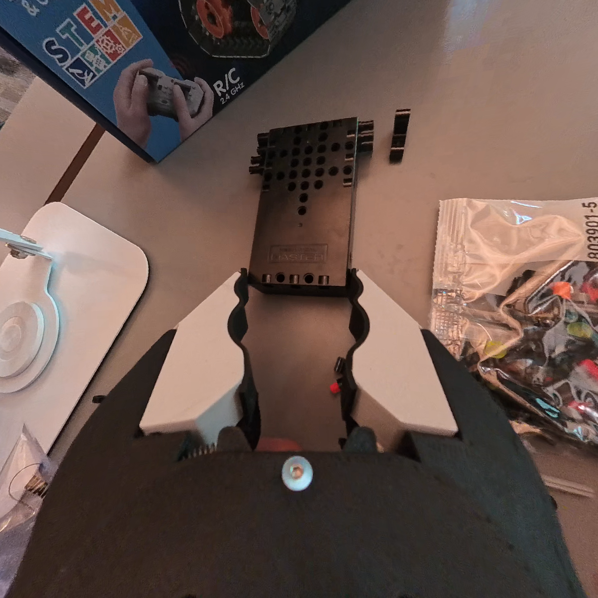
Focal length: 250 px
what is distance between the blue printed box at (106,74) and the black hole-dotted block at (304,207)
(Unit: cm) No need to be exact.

Around 15 cm.

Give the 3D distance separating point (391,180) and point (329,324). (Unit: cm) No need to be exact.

Around 10 cm.

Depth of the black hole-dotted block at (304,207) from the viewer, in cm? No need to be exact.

Around 15 cm.

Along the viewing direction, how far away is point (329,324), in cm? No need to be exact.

Around 15 cm.

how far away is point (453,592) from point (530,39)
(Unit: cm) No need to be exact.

Around 26 cm.

